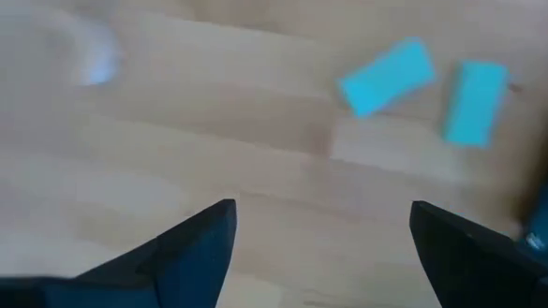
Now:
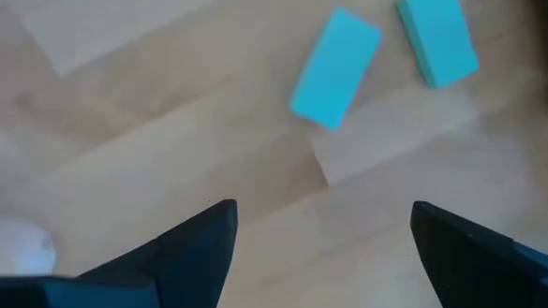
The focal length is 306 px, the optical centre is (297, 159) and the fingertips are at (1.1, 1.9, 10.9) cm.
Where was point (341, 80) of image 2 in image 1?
[384, 88]
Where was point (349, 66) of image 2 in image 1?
[396, 82]
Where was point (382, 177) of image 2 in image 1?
[369, 178]
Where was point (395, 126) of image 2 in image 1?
[400, 148]
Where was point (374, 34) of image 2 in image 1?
[428, 72]
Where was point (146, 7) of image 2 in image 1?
out of view
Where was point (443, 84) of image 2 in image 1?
[452, 140]
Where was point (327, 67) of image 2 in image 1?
[380, 72]
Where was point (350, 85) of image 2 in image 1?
[388, 95]
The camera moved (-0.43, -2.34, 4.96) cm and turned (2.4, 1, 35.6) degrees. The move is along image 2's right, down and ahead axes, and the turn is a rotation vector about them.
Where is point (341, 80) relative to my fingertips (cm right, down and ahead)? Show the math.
Same point in image 1: (384, 88)
Lens distortion: small
With the camera's turn undone = (384, 88) rotated by (-2.4, -1, -35.6) degrees = (325, 66)
Parallax in x = 325 - 341 = -16 px
Pixels from centre = 325 - 297 = 28 px
Depth = (focal length × move right - pixels from centre × move ahead) / parallax = (306 × (-0.43) - 28 × 4.96) / (-16) = (-131.58 - 138.88) / (-16) = -270.46 / (-16) = 16.9 cm
Right of the camera = (x - centre x) × depth / focal length = (341 - 297) × 16.9 / 306 = 2.4 cm
Down from the camera = (y - centre y) × depth / focal length = (80 - 159) × 16.9 / 306 = -4.4 cm
From the fingertips = (right, down, depth) - fingertips = (2.4, -4.4, 16.9) - (1.1, 1.9, 10.9) = (1.3, -6.3, 6.0) cm
Would the fingertips close on that exact spot? no
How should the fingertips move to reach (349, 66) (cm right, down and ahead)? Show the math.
Same point in image 1: (396, 82)
Lens distortion: small
With the camera's turn undone = (396, 82) rotated by (-2.4, -1, -35.6) degrees = (331, 54)
Parallax in x = 331 - 349 = -18 px
Pixels from centre = 331 - 297 = 34 px
Depth = (focal length × move right - pixels from centre × move ahead) / parallax = (306 × (-0.43) - 34 × 4.96) / (-18) = (-131.58 - 168.64) / (-18) = -300.22 / (-18) = 16.7 cm
Right of the camera = (x - centre x) × depth / focal length = (349 - 297) × 16.7 / 306 = 2.8 cm
Down from the camera = (y - centre y) × depth / focal length = (66 - 159) × 16.7 / 306 = -5.1 cm
From the fingertips = (right, down, depth) - fingertips = (2.8, -5.1, 16.7) - (1.1, 1.9, 10.9) = (1.7, -7.0, 5.8) cm
Would the fingertips close on that exact spot? no
